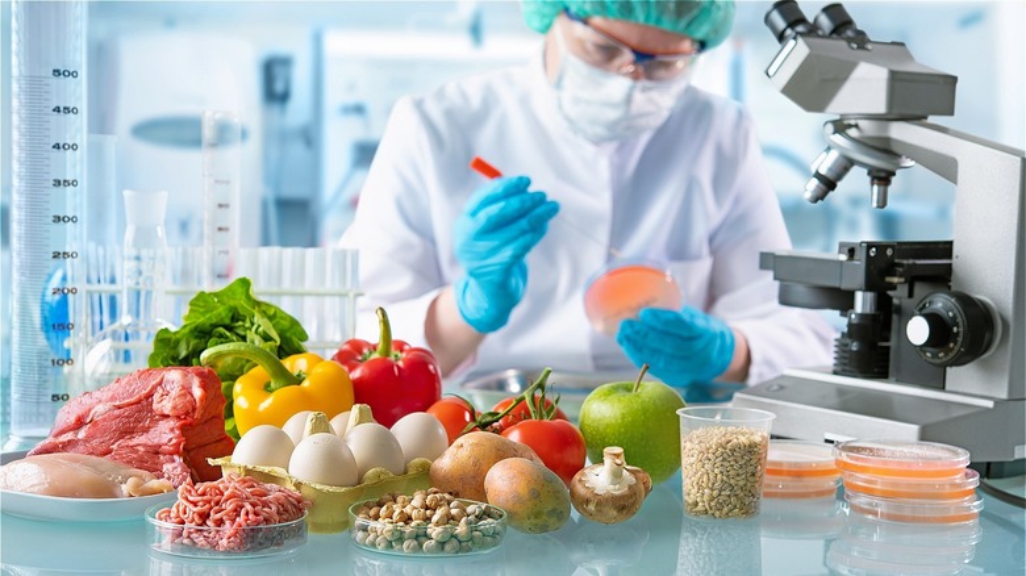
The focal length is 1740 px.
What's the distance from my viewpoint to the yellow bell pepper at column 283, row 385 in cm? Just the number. 128
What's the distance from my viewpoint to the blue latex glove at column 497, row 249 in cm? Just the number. 181
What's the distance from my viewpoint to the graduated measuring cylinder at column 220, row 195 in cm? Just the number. 151
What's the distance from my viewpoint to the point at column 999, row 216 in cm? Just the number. 134
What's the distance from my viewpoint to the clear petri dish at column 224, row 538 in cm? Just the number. 108
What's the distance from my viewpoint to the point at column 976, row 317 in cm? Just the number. 132
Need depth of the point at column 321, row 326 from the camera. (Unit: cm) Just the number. 153
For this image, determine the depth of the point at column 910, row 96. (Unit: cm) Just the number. 138
